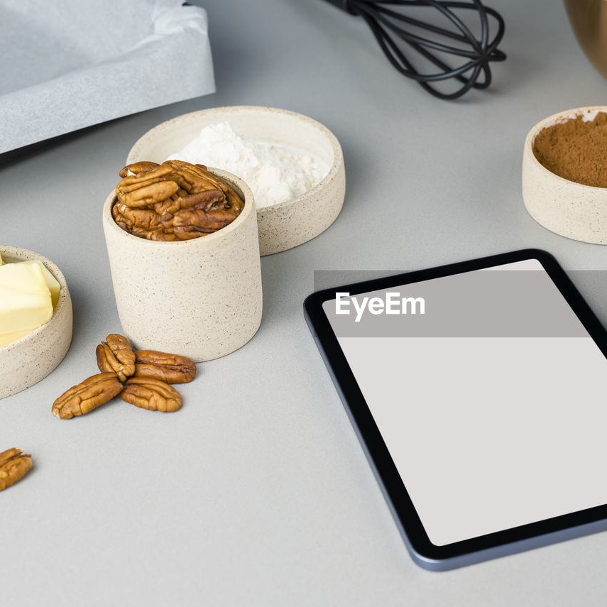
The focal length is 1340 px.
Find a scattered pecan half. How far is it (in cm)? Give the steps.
Position in the image: (86, 395)
Edges: (53, 414), (118, 379)
Apparent span = √((118 − 53)² + (414 − 379)²) = 74 px
Physical span ≈ 3.4 cm
Depth = focal length × physical span / apparent span = 1340 × 3.4 / 74 = 61.6 cm
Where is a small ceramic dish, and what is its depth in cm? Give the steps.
Position in the image: (269, 130)
Edges: (167, 120), (342, 205)
Apparent span = √((342 − 167)² + (205 − 120)²) = 195 px
Physical span ≈ 10.7 cm
Depth = focal length × physical span / apparent span = 1340 × 10.7 / 195 = 73.5 cm
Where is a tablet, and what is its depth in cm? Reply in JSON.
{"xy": [498, 408], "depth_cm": 62.1}
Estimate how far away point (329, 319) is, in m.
0.669
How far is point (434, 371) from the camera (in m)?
0.639
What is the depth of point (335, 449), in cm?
60.9
